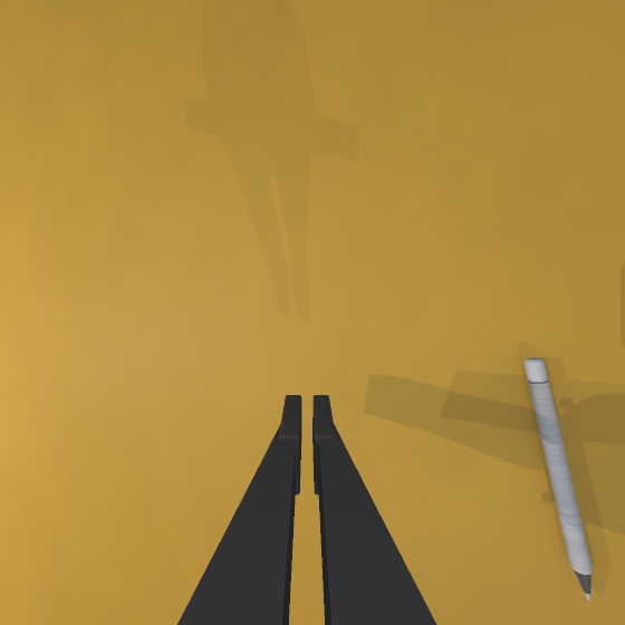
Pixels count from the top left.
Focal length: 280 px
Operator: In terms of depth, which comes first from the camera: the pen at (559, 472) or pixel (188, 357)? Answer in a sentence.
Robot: The nearer to the camera, of the pen at (559, 472) and pixel (188, 357), is the pen at (559, 472).
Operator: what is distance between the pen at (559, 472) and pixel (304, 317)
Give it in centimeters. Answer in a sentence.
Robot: The segment joining the pen at (559, 472) and pixel (304, 317) has a length of 13.3 cm.
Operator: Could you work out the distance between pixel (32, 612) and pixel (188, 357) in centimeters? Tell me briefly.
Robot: The Euclidean distance from pixel (32, 612) to pixel (188, 357) measures 24.4 cm.
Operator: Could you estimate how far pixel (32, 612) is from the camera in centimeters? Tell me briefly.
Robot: Pixel (32, 612) is at a depth of 21.6 cm.
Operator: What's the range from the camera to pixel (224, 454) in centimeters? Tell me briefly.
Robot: Pixel (224, 454) lies at roughly 17.2 cm from the camera.
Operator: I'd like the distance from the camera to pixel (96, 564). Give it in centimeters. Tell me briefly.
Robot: The distance between the lens and pixel (96, 564) is 19.9 cm.
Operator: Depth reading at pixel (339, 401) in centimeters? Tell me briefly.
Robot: The depth of pixel (339, 401) is 15.3 cm.
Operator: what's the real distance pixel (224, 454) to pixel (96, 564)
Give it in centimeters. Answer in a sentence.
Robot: The real-world distance between pixel (224, 454) and pixel (96, 564) is approximately 13.7 cm.
